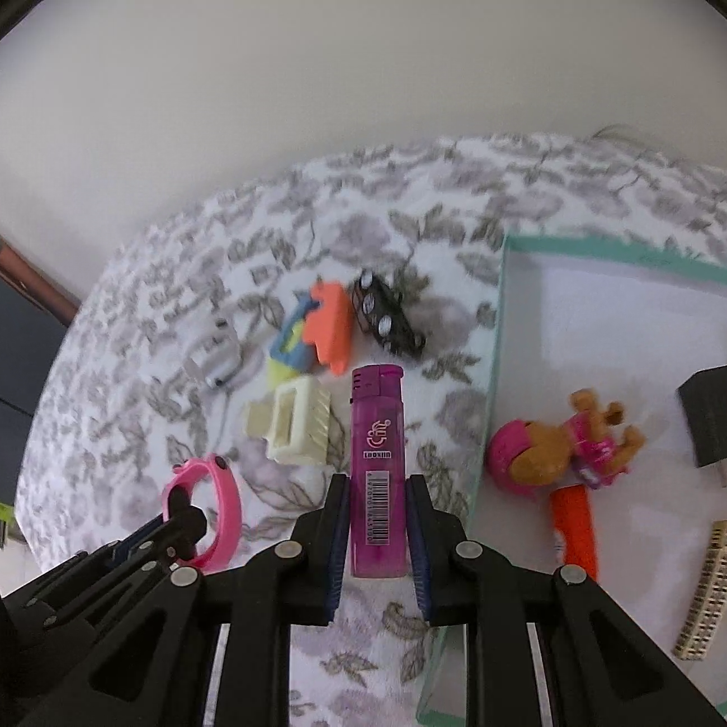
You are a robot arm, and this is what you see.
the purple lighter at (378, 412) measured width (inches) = 0.8
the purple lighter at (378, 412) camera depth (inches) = 5.2
